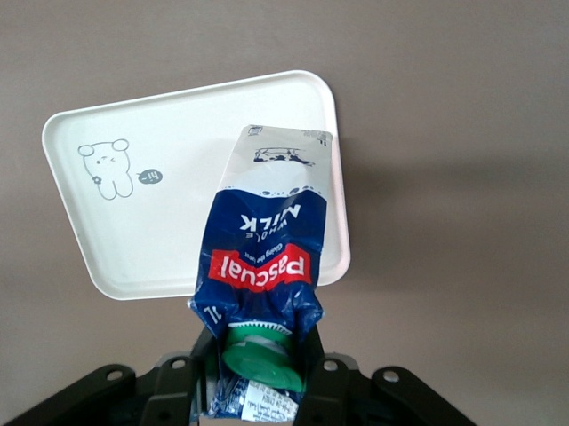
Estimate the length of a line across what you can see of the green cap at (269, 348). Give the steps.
True size ≈ 2.1 cm
Edges: (259, 382), (276, 330)
Size in pixels = sqrt((276 - 259)^2 + (382 - 330)^2) = 55 px
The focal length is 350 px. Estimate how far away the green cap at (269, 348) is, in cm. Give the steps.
Distance = focal length * true size / size in pixels = 350 * 2.1 / 55 = 13.4 cm
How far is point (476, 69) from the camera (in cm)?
30.4
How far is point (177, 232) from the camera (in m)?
0.392
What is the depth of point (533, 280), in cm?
35.8
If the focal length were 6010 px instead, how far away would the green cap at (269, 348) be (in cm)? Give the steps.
Distance = focal length * true size / size in pixels = 6010 * 2.1 / 55 = 229.5 cm
